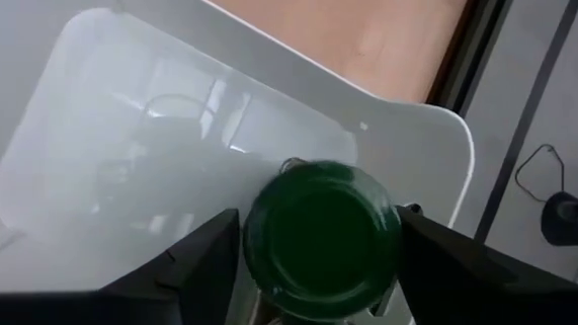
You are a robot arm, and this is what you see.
<question>Please identify which of point (89, 131) and point (296, 312) is nearest the camera.</question>
<answer>point (296, 312)</answer>
<question>Depth-wise, which is further back, point (96, 212) or point (475, 242)?</question>
<answer>point (96, 212)</answer>
<question>What's the z-distance of point (318, 187) from the camera (m)? Digits only.</question>
<answer>0.088</answer>
